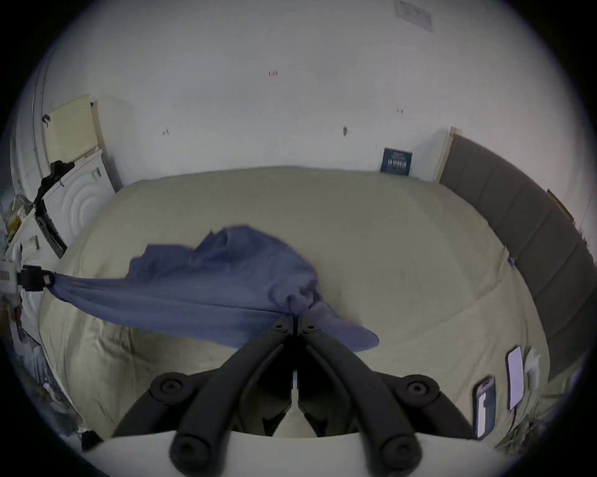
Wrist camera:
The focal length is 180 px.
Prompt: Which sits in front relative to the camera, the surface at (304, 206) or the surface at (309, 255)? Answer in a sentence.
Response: The surface at (309, 255) is closest.

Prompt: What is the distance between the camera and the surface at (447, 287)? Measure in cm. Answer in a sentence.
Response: I'd estimate 30.0 centimeters.

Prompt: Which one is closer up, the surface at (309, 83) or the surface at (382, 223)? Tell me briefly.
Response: the surface at (382, 223)

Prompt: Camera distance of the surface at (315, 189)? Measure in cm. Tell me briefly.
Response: Around 62.6 centimeters.

